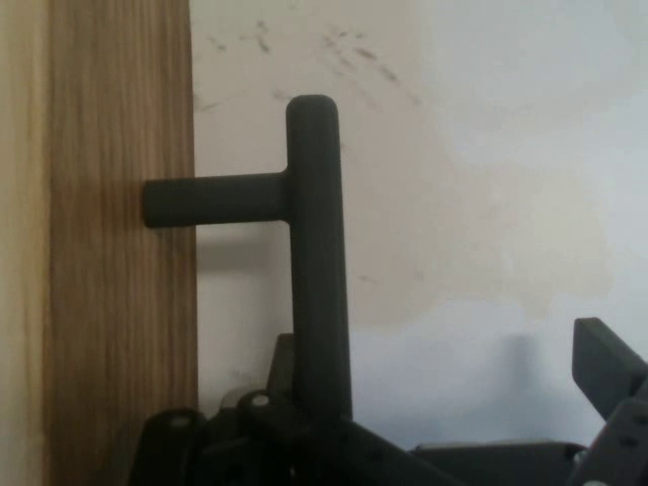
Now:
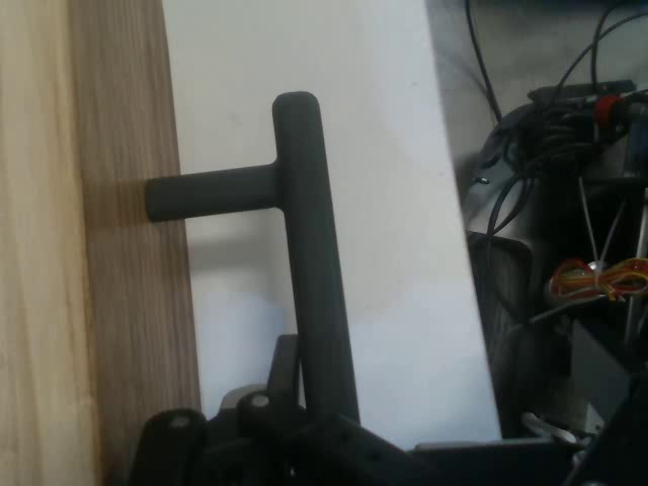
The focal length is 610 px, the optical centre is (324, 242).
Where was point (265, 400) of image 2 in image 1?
on the gripper
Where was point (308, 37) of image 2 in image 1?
out of view
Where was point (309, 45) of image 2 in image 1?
out of view
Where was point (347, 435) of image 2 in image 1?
on the gripper
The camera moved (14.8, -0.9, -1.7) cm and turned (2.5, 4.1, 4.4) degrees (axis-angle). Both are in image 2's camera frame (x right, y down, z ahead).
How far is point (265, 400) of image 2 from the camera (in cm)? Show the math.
In image 1: it moves with the camera, so can't triangulate
Depth by eye ≈ 12.7 cm
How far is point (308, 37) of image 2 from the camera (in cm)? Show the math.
In image 1: out of view, so can't triangulate
Depth by eye ≈ 26.5 cm
